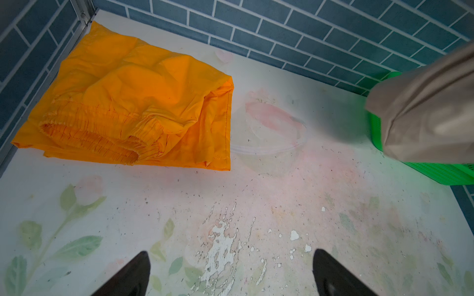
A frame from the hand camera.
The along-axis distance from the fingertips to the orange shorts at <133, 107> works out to 24.3 cm.
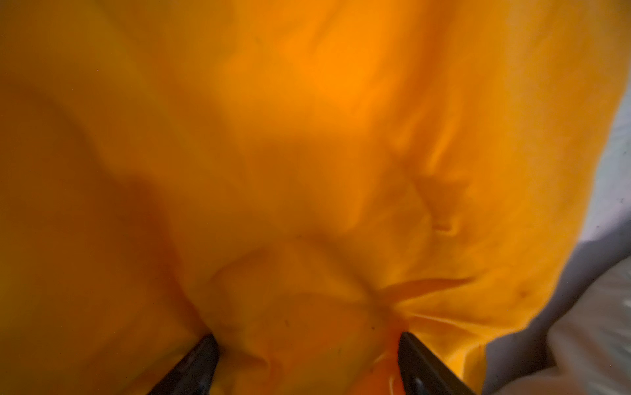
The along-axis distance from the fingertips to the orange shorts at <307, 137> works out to 1.3 cm.
